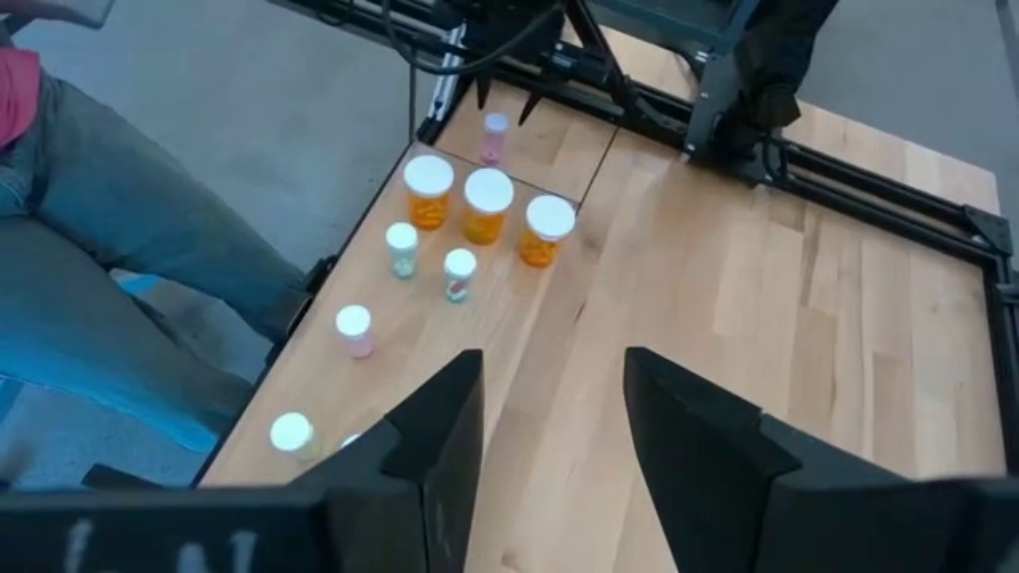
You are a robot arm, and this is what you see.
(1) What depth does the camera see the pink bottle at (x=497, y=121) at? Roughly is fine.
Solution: Its depth is about 59 cm.
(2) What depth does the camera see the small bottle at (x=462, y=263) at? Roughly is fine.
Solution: Its depth is about 45 cm.
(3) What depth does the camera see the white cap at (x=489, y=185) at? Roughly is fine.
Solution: Its depth is about 48 cm.
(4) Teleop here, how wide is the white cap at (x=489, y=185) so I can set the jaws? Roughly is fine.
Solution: Probably around 4 cm.
